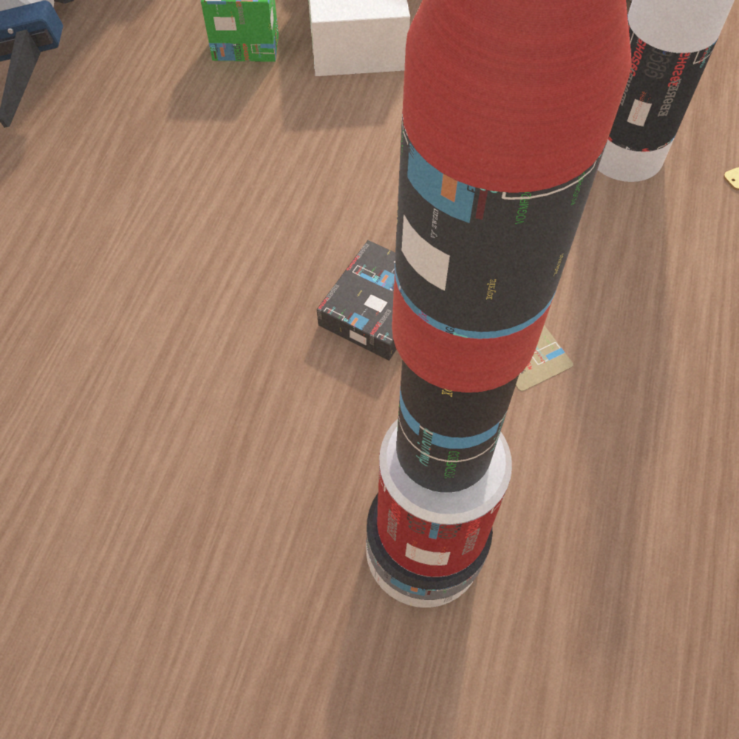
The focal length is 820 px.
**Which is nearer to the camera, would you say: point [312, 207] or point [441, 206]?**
point [441, 206]

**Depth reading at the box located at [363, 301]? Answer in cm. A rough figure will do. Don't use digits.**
sixty-nine centimetres

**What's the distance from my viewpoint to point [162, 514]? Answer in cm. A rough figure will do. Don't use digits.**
sixty-three centimetres

